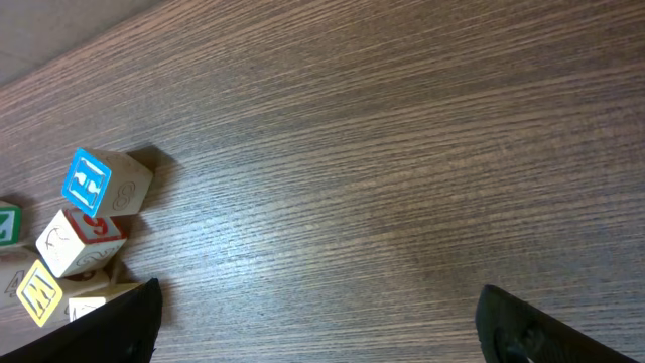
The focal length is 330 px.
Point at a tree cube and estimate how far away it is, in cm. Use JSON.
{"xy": [108, 180], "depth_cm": 17.7}
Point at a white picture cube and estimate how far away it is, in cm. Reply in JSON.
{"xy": [18, 257], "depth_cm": 22.4}
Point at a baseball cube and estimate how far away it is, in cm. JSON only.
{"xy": [45, 291], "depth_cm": 18.8}
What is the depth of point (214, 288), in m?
0.189
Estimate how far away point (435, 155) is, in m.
0.154
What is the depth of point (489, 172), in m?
0.147
